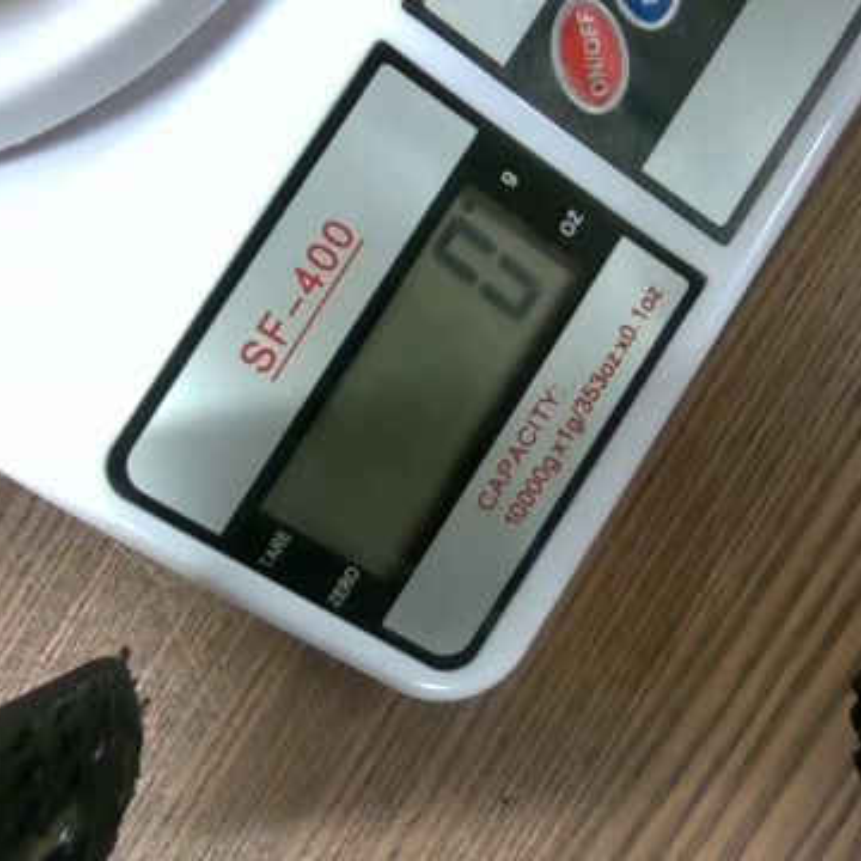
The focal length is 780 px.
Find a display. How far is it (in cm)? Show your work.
Position in the image: (391, 446)
Edge pixels: (325, 547), (525, 226)
Span in pixels = √((525 − 325)² + (547 − 226)²) = 378 px
Actual span ≈ 5.2 cm
Depth = focal length × actual span ÷ span in pixels = 780 × 5.2 ÷ 378 = 10.7 cm
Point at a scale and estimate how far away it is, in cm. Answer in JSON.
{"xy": [312, 314], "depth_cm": 10.2}
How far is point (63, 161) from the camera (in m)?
0.096
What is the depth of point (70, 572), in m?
0.120
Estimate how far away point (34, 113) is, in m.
0.088
